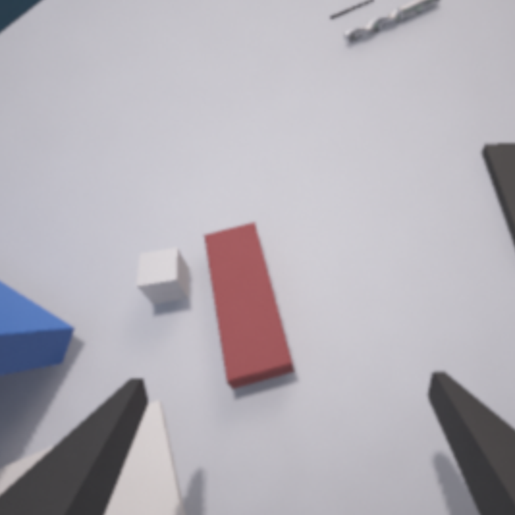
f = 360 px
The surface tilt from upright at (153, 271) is 90 degrees.
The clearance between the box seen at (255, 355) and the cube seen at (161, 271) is 1.2 cm.
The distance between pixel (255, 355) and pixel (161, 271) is 6.1 cm.
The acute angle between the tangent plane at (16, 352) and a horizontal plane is 90 degrees.
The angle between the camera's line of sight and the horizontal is 54 degrees.
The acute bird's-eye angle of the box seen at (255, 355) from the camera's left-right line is 78 degrees.
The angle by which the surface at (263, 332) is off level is 0 degrees.
